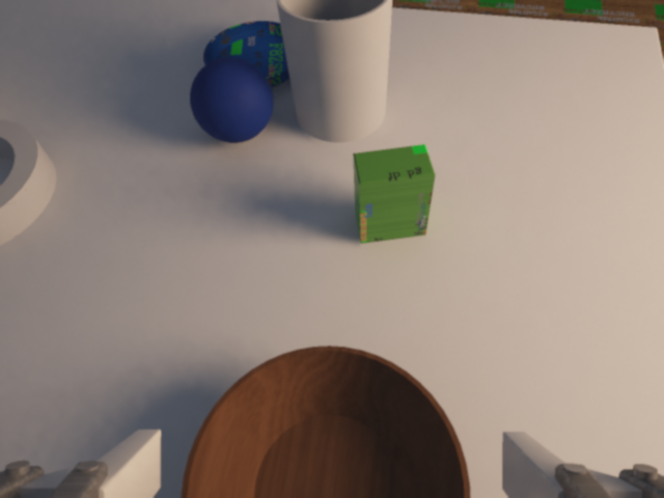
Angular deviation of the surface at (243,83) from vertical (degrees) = 52
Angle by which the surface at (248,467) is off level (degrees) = 45
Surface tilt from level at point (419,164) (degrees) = 0
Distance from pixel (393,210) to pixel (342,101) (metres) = 0.09
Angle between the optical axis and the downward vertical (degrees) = 35
